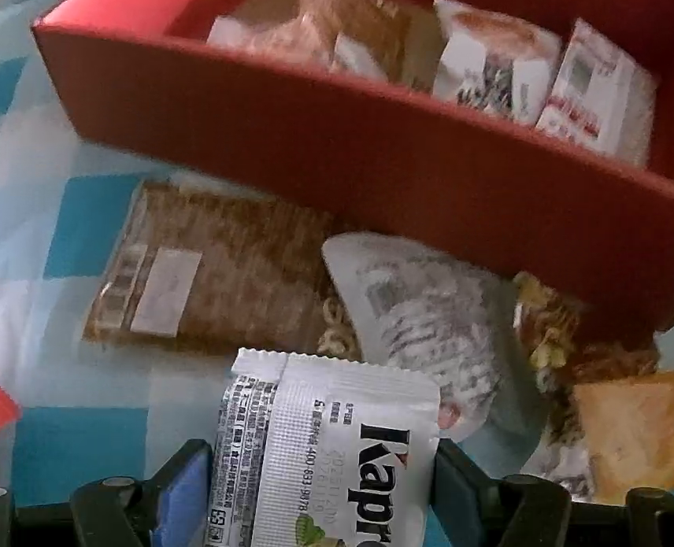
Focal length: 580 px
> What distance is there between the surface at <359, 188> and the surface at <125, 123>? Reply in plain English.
About 4.4 inches.
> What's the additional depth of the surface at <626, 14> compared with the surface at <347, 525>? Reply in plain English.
By about 5.9 inches.
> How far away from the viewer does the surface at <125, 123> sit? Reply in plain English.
Estimated at 9.6 inches.
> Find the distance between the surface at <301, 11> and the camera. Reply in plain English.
Roughly 9.9 inches from the viewpoint.
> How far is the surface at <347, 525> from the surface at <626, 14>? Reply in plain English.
It's about 11.7 inches.
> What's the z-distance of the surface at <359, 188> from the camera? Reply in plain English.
8.5 inches.
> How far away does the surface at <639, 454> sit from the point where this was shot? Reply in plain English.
Roughly 6.5 inches from the viewpoint.
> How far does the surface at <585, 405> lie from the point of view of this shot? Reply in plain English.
It's roughly 6.7 inches from the lens.
